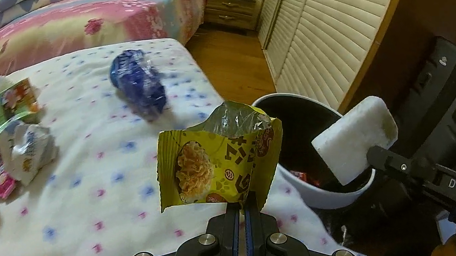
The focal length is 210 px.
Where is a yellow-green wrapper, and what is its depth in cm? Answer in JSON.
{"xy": [218, 160], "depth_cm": 9.7}
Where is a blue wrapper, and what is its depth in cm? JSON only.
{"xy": [138, 83], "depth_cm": 18.3}
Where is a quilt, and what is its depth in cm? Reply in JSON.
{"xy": [102, 218], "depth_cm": 12.3}
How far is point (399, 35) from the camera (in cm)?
40.7
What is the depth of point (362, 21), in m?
0.478
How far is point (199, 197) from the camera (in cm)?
9.9
